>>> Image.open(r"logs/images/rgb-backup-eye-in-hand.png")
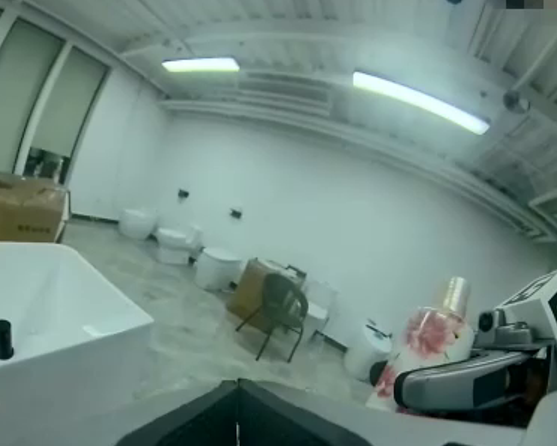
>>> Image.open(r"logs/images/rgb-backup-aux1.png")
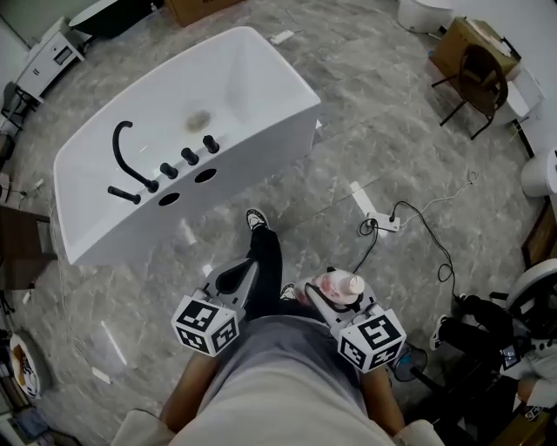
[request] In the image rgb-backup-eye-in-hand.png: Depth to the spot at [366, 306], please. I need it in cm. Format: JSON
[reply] {"result_cm": 290}
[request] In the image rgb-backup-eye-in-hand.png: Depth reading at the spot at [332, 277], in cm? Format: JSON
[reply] {"result_cm": 307}
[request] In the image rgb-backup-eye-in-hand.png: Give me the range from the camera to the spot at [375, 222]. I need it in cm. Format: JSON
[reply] {"result_cm": 307}
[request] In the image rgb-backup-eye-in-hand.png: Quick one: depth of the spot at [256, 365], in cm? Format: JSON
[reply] {"result_cm": 162}
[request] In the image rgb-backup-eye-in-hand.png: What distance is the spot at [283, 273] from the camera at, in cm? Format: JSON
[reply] {"result_cm": 282}
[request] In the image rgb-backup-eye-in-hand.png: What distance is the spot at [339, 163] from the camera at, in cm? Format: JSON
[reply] {"result_cm": 332}
